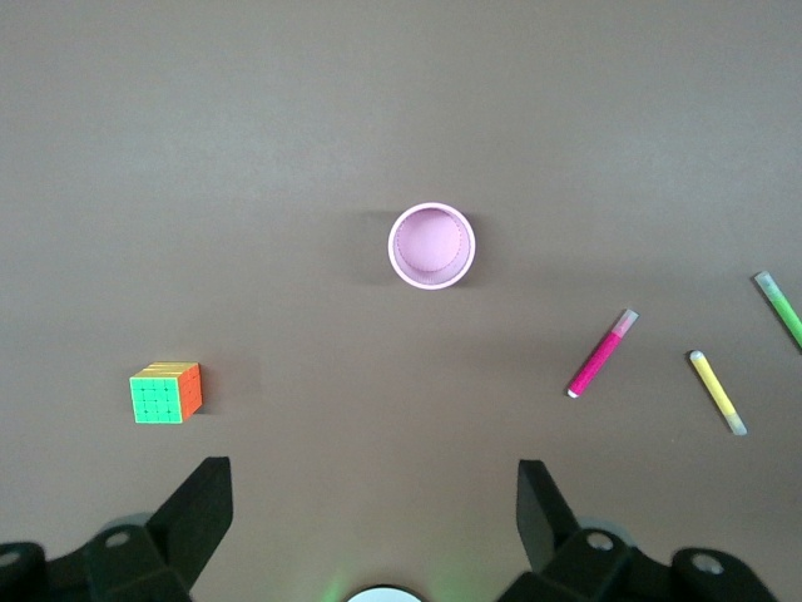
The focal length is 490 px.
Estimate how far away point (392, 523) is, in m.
0.681
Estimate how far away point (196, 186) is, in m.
0.595
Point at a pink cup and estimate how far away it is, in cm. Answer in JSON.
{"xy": [432, 243], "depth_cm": 59.7}
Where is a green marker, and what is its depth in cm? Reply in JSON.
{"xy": [765, 279], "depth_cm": 59.4}
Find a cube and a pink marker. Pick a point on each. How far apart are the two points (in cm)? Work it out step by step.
Cube: at (166, 391), depth ≈ 58.9 cm
Pink marker: at (614, 337), depth ≈ 61.3 cm
Offset in the image plane ≈ 56.0 cm
Depth offset = 61.3 - 58.9 = 2.4 cm
Total distance = √(offset in the image plane² + depth offset²) = √(56.0² + 2.4²) = 56.1 cm
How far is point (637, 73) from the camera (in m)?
0.557
